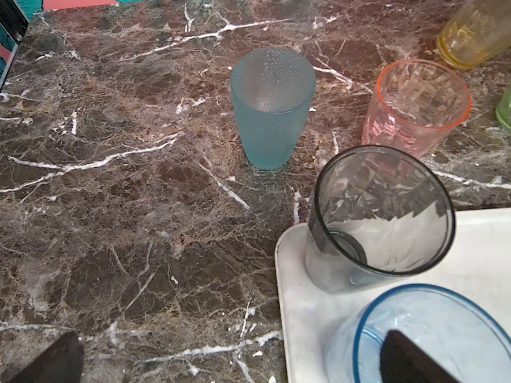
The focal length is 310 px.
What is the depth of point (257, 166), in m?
0.37
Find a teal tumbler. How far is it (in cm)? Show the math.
Location: (274, 75)
Endpoints: (231, 96), (306, 118)
Apparent size = sqrt((306 - 231)^2 + (118 - 96)^2) = 78 px
True size: about 7.2 cm
Depth = focal length * true size / apparent size = 310 * 7.2 / 78 = 28.6 cm
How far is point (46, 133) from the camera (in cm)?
42.5
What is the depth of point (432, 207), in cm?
19.6
